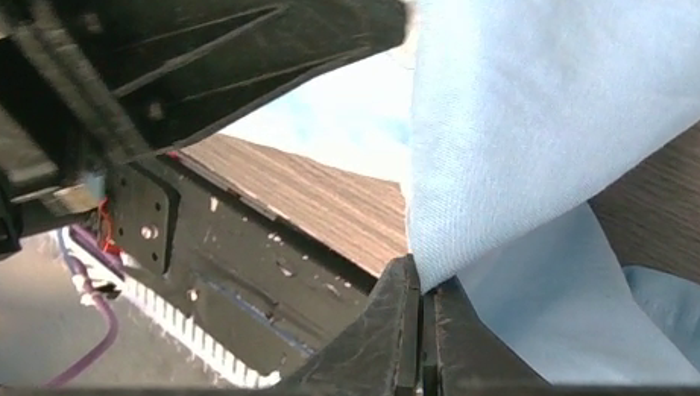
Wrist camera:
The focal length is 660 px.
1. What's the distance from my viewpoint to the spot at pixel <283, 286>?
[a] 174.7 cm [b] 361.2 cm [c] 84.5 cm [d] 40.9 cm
d
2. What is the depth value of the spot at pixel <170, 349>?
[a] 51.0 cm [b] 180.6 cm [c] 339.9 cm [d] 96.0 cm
a
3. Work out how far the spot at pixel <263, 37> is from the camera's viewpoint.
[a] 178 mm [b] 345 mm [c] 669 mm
a
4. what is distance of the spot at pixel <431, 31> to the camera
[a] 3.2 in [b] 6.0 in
b
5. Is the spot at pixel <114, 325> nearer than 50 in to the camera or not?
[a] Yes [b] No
a
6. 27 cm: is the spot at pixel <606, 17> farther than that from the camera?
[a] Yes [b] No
b
